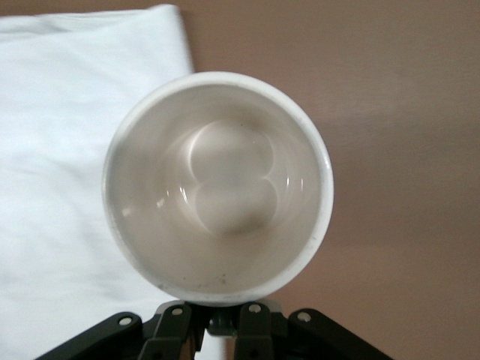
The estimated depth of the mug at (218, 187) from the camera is 204mm.
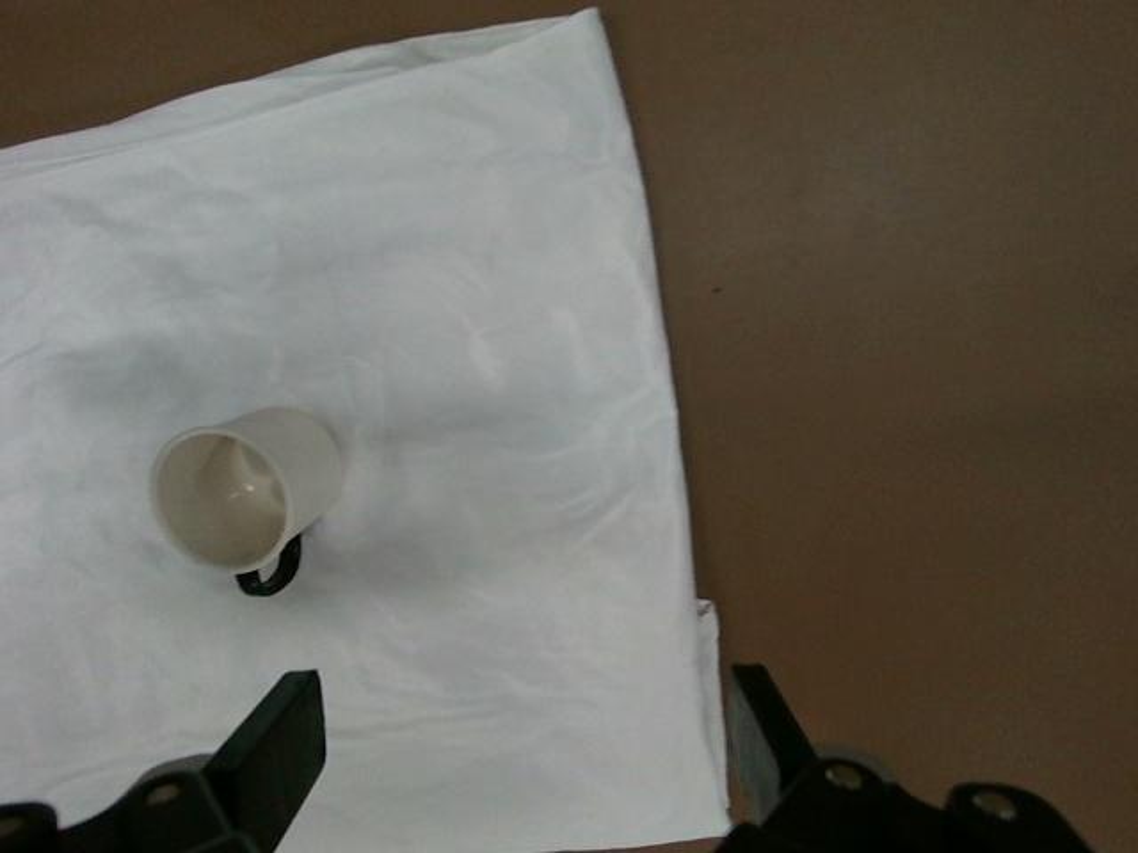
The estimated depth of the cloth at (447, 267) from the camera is 477mm.
